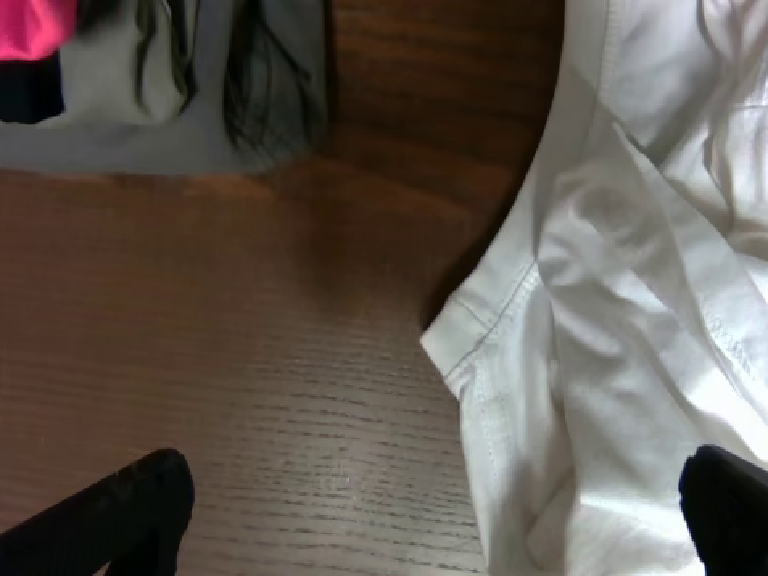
To center the white cloth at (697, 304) on the tool axis, the gripper moves 3 in right and 0 in up.
To center the black garment at (10, 89) on the tool axis, the gripper moves 4 in left and 2 in up.
To center the grey garment at (189, 145) on the tool axis, the gripper moves 3 in left and 2 in up.
The along-axis distance from the fingertips to the grey garment at (189, 145) works out to 4 in.
From where the picture was taken, the white cloth is about 6 in away.
